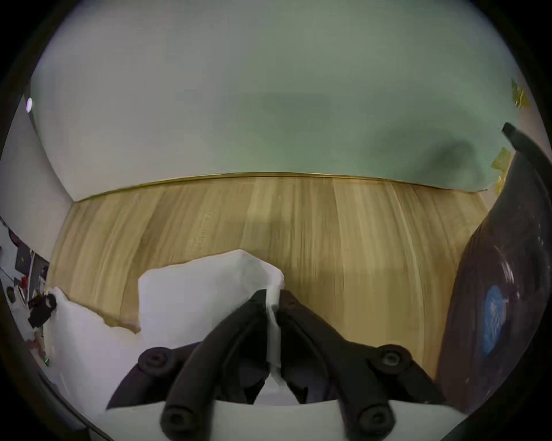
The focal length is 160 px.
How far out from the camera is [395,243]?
13.1 centimetres

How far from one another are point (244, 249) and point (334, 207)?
0.320 ft

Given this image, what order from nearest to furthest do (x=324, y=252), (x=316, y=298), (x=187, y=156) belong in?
(x=316, y=298), (x=324, y=252), (x=187, y=156)

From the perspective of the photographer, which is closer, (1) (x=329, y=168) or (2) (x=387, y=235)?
(2) (x=387, y=235)

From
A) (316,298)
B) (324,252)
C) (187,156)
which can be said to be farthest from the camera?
(187,156)

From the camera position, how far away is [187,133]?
5.74 inches

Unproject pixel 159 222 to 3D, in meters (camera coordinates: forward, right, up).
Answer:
(0.168, -0.142, -0.002)

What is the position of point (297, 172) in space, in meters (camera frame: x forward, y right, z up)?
(0.178, 0.024, 0.055)

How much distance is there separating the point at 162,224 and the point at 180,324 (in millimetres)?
118

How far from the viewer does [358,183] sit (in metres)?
0.18

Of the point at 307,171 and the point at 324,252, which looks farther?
the point at 307,171

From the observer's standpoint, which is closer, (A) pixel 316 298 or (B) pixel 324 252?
(A) pixel 316 298

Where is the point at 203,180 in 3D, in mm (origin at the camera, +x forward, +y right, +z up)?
(199, -97, 54)

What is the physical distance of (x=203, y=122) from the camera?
5.38 inches

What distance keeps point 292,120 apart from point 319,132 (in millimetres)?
29

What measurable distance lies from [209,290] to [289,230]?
88mm

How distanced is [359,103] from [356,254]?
0.450 feet

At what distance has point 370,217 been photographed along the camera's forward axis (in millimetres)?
149

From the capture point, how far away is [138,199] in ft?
0.65

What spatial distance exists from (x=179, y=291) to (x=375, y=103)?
0.24 meters

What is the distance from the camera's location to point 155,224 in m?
0.17

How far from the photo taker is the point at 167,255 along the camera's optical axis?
0.14 metres

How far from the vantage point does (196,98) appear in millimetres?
116
